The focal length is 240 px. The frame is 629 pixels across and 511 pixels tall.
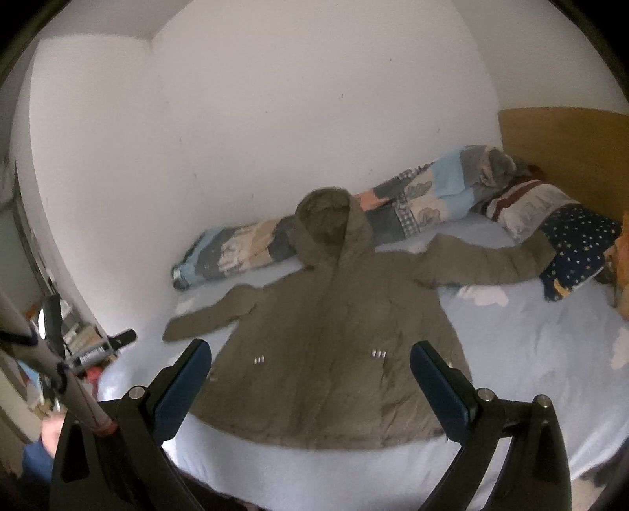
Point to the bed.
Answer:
(531, 354)

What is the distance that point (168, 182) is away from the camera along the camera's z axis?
1198 millimetres

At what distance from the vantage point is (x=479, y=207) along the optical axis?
2.474 feet

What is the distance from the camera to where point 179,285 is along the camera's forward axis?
121.8 centimetres

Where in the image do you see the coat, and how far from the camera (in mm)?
(330, 354), 470 mm

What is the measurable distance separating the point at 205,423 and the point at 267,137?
4.561 ft

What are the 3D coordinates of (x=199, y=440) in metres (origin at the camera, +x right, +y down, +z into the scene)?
(-0.243, 0.374, 0.391)

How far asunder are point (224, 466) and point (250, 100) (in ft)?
5.249

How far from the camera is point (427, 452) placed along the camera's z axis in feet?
0.826

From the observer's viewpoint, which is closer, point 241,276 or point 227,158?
point 241,276

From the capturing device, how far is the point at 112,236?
844mm

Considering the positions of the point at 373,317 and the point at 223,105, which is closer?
the point at 373,317

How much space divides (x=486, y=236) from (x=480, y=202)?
0.176 metres

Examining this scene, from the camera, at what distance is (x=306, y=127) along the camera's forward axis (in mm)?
1173

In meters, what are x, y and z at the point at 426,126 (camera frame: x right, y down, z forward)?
(0.620, -0.770, 1.011)

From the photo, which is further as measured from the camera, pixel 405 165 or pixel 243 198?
pixel 243 198

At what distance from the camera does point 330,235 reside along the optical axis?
35.23 inches

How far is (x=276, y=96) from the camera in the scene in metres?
1.093

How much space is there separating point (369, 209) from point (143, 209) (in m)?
1.135
